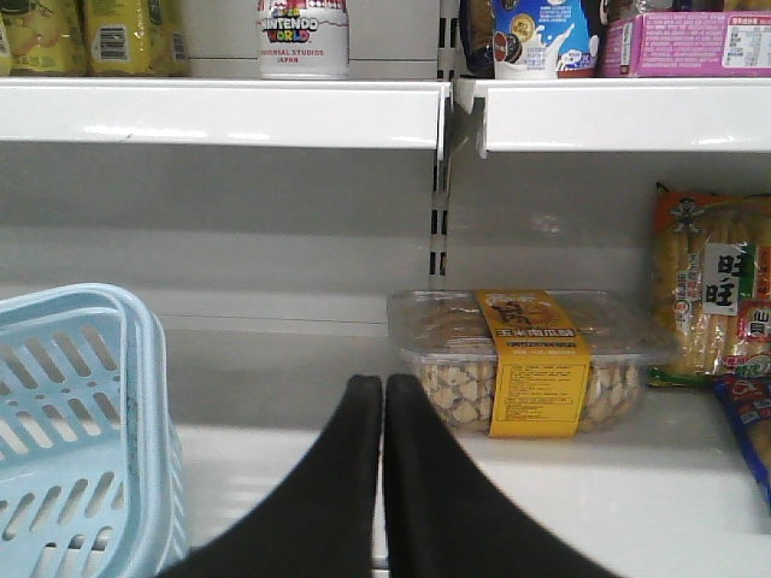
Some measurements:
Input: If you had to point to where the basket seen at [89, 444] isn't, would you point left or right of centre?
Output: right
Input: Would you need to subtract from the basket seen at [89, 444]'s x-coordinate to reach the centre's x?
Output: no
